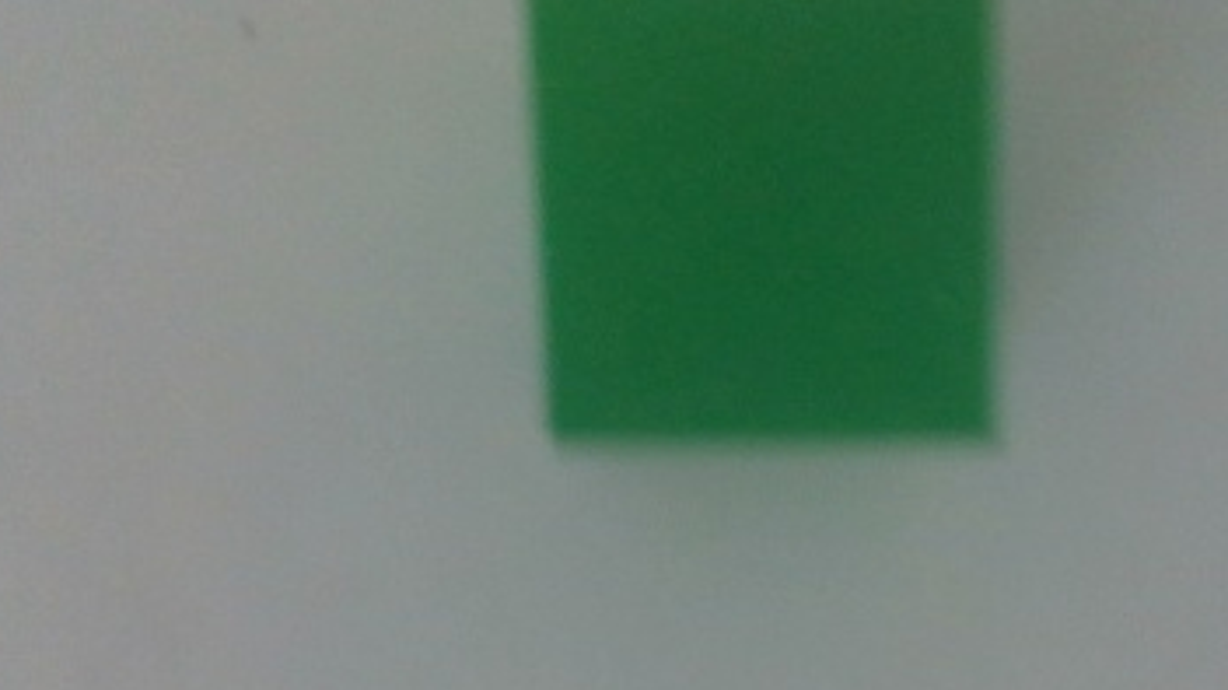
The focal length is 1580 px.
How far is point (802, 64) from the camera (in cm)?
19.2
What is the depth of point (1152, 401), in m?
0.231
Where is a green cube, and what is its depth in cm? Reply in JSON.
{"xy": [760, 85], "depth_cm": 19.2}
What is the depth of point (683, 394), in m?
0.202
